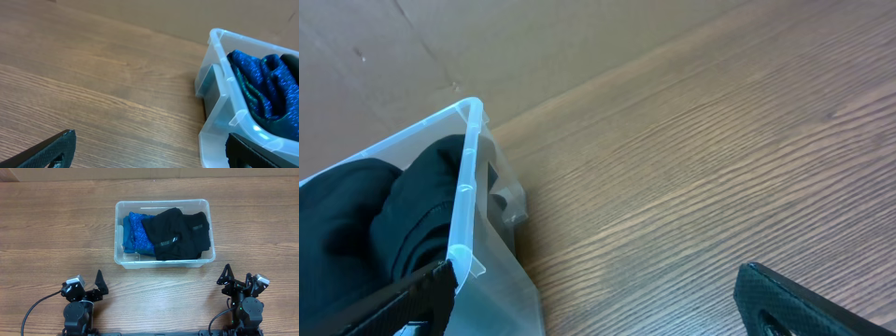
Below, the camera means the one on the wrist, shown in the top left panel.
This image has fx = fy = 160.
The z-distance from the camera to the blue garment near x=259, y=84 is 260mm.
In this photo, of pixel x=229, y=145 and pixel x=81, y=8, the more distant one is pixel x=81, y=8.
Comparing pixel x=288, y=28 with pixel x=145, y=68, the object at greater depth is pixel x=288, y=28.
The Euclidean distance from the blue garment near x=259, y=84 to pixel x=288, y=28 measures 420mm.
